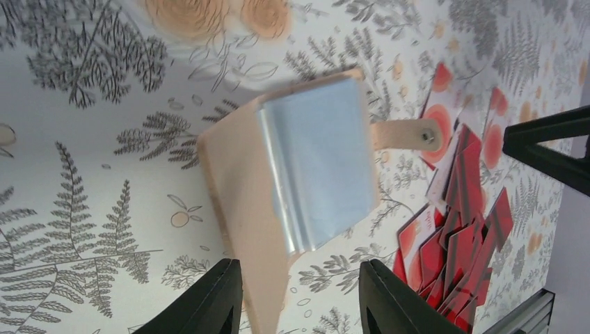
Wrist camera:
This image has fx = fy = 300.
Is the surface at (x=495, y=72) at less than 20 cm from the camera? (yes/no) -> no
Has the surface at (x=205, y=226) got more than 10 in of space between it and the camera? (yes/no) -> no
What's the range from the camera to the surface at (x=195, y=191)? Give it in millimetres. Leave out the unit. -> 150
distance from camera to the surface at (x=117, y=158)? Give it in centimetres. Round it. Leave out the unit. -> 13
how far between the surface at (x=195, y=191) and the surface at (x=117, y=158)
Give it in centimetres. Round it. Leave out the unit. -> 4
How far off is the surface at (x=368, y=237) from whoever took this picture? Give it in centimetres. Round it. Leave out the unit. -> 24
